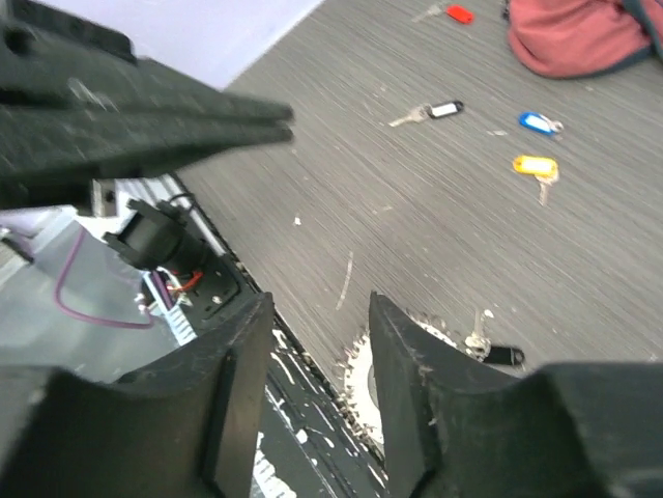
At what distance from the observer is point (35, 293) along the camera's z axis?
0.698 metres

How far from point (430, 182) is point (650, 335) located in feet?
0.947

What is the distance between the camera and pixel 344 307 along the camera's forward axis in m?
0.512

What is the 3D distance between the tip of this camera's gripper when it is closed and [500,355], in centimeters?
35.6

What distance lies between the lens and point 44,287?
0.696m

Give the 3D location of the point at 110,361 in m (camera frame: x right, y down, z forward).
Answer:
(-0.318, 0.159, 0.595)

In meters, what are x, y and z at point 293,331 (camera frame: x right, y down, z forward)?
(-0.041, 0.100, 0.523)

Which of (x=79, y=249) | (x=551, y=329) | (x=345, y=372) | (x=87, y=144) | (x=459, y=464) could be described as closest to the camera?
(x=459, y=464)

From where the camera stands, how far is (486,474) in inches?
2.17

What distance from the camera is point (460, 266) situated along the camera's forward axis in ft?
1.589

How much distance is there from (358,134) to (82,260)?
50.9 centimetres

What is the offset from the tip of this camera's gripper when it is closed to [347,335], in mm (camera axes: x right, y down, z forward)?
(29, 82, 349)

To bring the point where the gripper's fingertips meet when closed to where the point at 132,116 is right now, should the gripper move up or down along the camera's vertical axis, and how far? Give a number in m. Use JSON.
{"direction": "up", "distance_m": 0.060}

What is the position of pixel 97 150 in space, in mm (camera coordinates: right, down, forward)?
(-70, -32, 124)

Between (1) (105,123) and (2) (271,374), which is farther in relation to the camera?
(2) (271,374)

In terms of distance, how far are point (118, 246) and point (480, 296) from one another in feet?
1.382

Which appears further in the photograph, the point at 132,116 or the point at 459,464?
the point at 132,116

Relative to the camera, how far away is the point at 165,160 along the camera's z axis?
0.161 meters

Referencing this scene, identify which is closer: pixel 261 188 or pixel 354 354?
pixel 354 354

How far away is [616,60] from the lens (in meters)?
0.487

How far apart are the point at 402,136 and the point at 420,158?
0.151 feet

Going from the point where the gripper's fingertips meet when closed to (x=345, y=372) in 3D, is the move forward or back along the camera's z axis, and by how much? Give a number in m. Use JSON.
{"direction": "forward", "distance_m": 0.333}

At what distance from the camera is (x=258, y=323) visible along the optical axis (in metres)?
0.128

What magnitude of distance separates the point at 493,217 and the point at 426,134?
155 millimetres

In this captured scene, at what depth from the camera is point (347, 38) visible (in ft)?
2.226

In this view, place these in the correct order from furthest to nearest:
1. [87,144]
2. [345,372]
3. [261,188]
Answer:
[261,188]
[345,372]
[87,144]

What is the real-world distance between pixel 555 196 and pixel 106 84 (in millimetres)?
491
